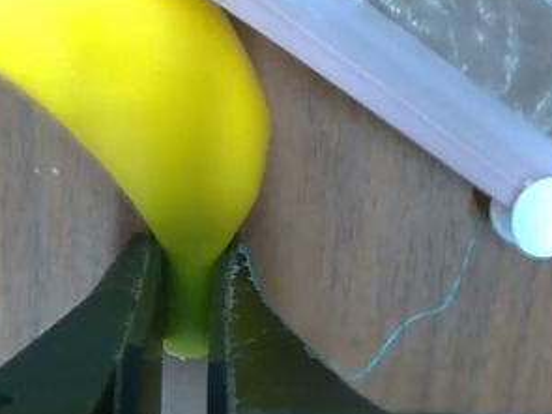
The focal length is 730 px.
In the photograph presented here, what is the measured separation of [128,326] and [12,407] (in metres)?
0.029

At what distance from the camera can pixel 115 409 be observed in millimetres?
81

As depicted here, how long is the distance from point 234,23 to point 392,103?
0.035 meters

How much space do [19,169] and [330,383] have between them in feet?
0.306

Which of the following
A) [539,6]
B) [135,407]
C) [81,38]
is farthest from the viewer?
[539,6]

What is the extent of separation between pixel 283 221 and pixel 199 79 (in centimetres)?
4.0

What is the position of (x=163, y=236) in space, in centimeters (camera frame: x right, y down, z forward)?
(-2.1, 0.5, 13.7)

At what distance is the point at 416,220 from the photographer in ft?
0.507

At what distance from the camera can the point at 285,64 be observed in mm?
146

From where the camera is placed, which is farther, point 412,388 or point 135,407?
point 412,388

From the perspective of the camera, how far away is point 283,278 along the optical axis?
15.7 centimetres

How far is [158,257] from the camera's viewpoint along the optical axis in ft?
0.435

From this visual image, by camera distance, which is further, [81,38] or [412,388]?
[412,388]

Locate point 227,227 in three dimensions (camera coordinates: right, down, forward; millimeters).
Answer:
(-9, 4, 139)

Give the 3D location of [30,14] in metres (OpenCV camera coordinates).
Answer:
(-0.041, -0.032, 0.118)

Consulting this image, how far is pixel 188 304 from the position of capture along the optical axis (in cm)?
14.2

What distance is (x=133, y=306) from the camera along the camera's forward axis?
105mm

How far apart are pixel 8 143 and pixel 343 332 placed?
81mm

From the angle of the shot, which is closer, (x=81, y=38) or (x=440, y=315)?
(x=81, y=38)

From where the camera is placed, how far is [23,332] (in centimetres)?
15.8

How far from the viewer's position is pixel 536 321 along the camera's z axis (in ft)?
0.528

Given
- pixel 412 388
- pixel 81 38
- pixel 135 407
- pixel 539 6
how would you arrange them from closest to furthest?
pixel 135 407, pixel 81 38, pixel 539 6, pixel 412 388
